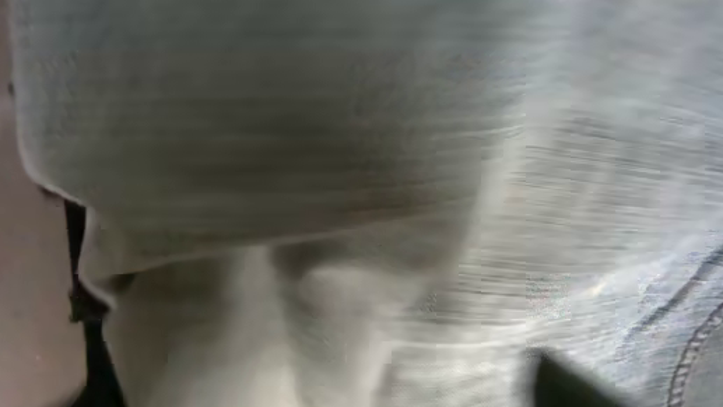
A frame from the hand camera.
Relative to the camera, is the point at (x=95, y=400) nearer than the point at (x=23, y=330)? Answer: Yes.
